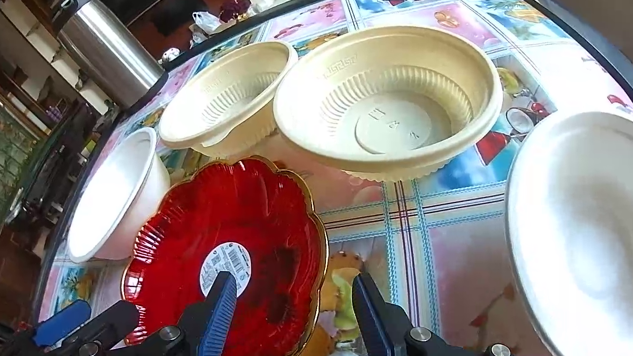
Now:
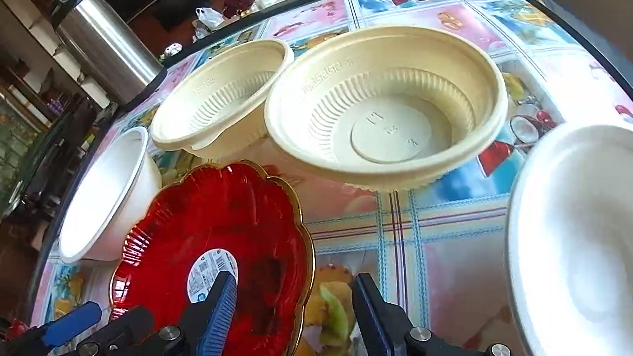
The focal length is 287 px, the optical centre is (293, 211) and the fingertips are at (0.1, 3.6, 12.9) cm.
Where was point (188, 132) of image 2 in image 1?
[197, 130]
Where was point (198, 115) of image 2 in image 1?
[204, 116]
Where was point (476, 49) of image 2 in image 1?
[471, 46]
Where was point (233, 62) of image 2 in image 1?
[237, 63]
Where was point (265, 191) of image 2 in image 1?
[275, 184]
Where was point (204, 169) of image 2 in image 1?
[214, 165]
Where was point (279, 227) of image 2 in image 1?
[291, 218]
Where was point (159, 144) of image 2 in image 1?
[168, 143]
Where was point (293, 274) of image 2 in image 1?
[307, 262]
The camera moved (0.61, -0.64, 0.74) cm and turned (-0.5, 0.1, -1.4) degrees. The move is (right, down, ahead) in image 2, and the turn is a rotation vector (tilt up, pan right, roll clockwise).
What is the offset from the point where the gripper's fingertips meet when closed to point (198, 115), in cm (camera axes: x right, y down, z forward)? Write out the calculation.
Match in image 1: (204, 116)
Lens distortion: small
Without the rotation = (204, 116) rotated by (0.5, -0.1, 1.4) degrees = (206, 111)
Shift in x = 206 - 198 = 8 px, too small to triangulate
Depth by eye ~ 27.8 cm
Right of the camera ~ -10.0 cm
Down from the camera ~ -10.1 cm
Offset = (right, down, depth) - fingertips = (-10.0, -10.1, 27.8) - (0.1, 3.6, 12.9) = (-10.1, -13.7, 14.9) cm
Between the fingers? no
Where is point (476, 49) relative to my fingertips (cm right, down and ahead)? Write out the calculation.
Match in image 1: (471, 46)
Lens distortion: too large to triangulate
Depth by eye ~ 12.7 cm
Right of the camera ~ 11.2 cm
Down from the camera ~ -9.9 cm
Offset = (right, down, depth) - fingertips = (11.2, -9.9, 12.7) - (0.1, 3.6, 12.9) = (11.1, -13.5, -0.2) cm
Between the fingers? no
